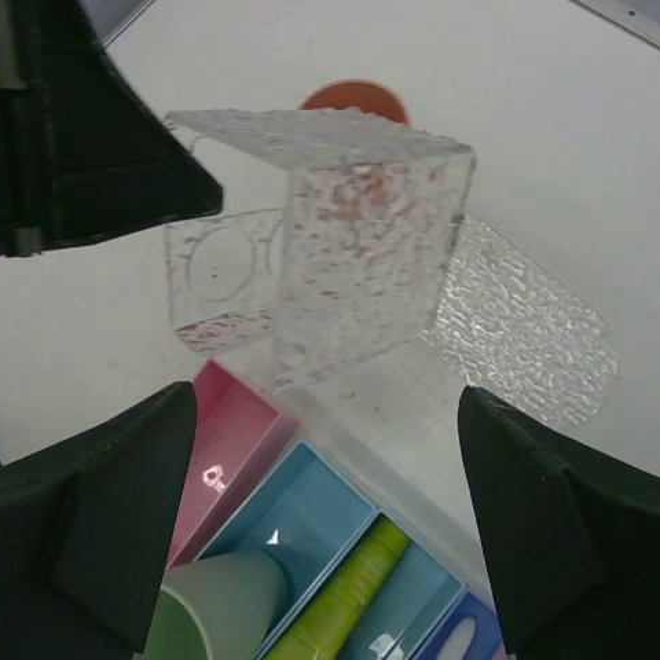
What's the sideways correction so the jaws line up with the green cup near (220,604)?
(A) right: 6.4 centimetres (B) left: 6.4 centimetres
B
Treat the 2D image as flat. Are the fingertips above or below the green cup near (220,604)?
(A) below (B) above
B
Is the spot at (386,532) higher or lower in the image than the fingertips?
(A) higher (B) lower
B
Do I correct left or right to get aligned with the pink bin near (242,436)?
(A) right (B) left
B
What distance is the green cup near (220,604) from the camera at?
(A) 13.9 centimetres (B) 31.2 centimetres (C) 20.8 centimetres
B
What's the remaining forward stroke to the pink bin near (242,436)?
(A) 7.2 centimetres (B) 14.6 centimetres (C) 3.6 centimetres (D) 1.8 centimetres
B
